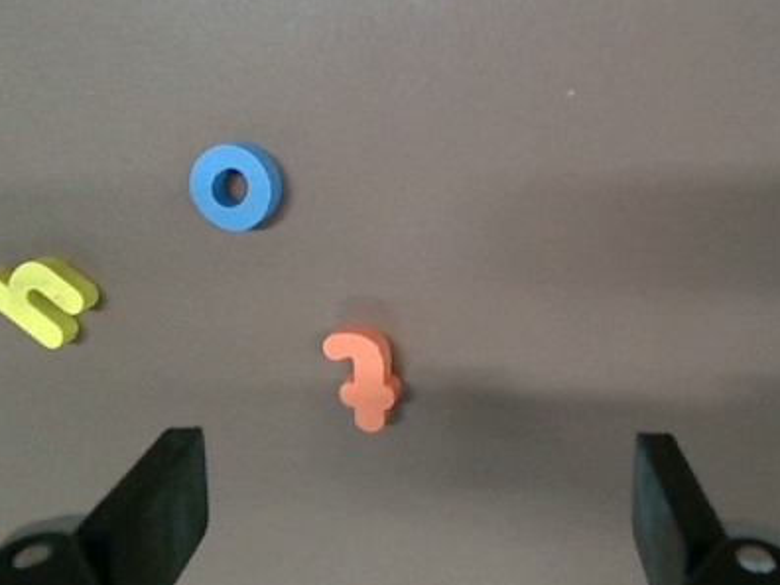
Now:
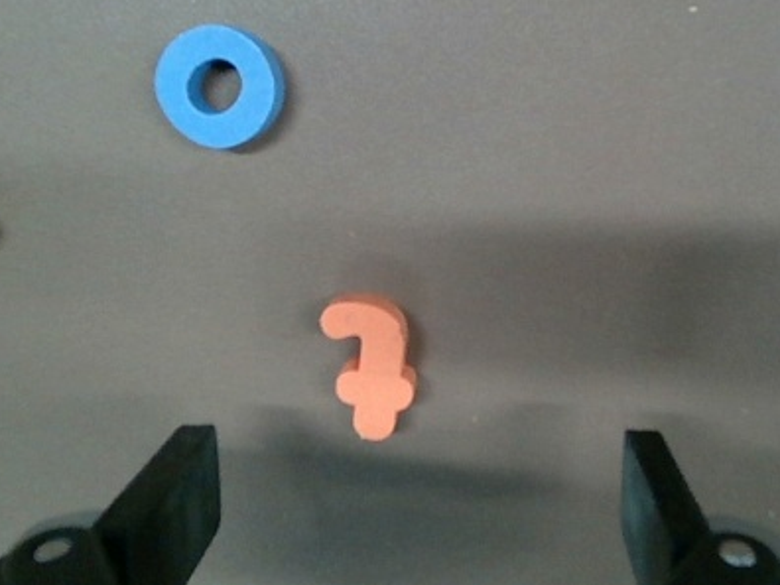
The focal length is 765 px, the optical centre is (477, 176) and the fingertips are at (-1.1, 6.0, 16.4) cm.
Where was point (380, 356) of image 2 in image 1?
[368, 371]
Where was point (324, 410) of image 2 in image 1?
[334, 410]
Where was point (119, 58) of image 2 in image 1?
[167, 170]
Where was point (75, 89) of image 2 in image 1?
[141, 194]
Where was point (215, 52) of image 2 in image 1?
[227, 163]
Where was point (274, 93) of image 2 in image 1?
[271, 189]
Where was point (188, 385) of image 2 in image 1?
[242, 396]
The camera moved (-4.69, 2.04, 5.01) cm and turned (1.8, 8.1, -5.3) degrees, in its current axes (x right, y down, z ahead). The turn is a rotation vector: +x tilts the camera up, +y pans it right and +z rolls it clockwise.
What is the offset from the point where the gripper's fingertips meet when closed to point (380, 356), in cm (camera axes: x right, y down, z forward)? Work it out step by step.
In image 1: (368, 371)
Lens distortion: small
Corrected for the turn = (368, 371) rotated by (-1.8, -8.1, 5.3) degrees = (234, 387)
Disparity in x = 234 - 380 = -146 px
Pixels from centre = 234 - 477 = -243 px
Depth = (focal length * move right - pixels from centre * move ahead) / disparity = (765 * (-4.69) - (-243) * 5.01) / (-146) = (-3587.85 - (-1217.43)) / (-146) = -2370.42 / (-146) = 16.2 cm
Right of the camera = (x - centre x) * depth / focal length = (380 - 477) * 16.2 / 765 = -2.1 cm
Down from the camera = (y - centre y) * depth / focal length = (356 - 176) * 16.2 / 765 = 3.8 cm
Offset = (right, down, depth) - fingertips = (-2.1, 3.8, 16.2) - (-1.1, 6.0, 16.4) = (-1.0, -2.2, -0.2) cm
Between the fingers? no
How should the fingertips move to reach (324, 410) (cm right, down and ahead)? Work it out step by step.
In image 1: (334, 410)
Lens distortion: small
Corrected for the turn = (334, 410) rotated by (-1.8, -8.1, 5.3) degrees = (193, 426)
Disparity in x = 193 - 324 = -131 px
Pixels from centre = 193 - 477 = -284 px
Depth = (focal length * move right - pixels from centre * move ahead) / disparity = (765 * (-4.69) - (-284) * 5.01) / (-131) = (-3587.85 - (-1422.84)) / (-131) = -2165.01 / (-131) = 16.5 cm
Right of the camera = (x - centre x) * depth / focal length = (324 - 477) * 16.5 / 765 = -3.3 cm
Down from the camera = (y - centre y) * depth / focal length = (410 - 176) * 16.5 / 765 = 5.0 cm
Offset = (right, down, depth) - fingertips = (-3.3, 5.0, 16.5) - (-1.1, 6.0, 16.4) = (-2.2, -1.0, 0.1) cm
Between the fingers? maybe
